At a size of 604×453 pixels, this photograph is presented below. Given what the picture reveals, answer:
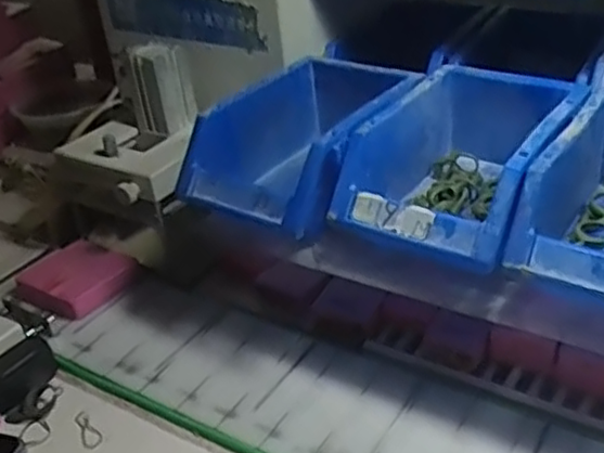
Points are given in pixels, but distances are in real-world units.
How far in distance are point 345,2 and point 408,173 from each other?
22.2 centimetres

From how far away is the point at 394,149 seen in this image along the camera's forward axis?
527 millimetres

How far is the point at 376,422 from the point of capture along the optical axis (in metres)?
0.502

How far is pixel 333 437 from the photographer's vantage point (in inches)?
19.48

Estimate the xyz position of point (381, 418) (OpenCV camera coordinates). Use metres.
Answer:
(0.056, 0.136, 0.505)

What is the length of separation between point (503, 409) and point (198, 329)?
0.840 ft

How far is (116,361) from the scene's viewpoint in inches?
23.35

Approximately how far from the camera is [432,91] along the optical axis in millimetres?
557

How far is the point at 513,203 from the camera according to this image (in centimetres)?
43.1

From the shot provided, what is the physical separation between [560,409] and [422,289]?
146 mm

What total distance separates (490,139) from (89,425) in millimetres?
382

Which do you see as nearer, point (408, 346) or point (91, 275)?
point (408, 346)

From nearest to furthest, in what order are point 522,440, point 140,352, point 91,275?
point 522,440 → point 140,352 → point 91,275

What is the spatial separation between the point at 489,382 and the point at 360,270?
13.8cm

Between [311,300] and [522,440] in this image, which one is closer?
[522,440]

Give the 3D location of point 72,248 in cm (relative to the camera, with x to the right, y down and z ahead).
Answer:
(-22.6, 2.2, 72.2)

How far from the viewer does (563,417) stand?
50.1 cm

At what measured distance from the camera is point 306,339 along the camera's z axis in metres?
0.592

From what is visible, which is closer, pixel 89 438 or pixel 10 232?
pixel 89 438

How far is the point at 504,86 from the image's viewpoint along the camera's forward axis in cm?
55.7

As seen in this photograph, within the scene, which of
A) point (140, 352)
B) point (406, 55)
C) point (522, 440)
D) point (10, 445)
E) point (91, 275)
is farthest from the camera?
point (406, 55)

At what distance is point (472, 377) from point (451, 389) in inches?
0.82

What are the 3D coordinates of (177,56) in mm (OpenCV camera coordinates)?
(-116, -158, 679)
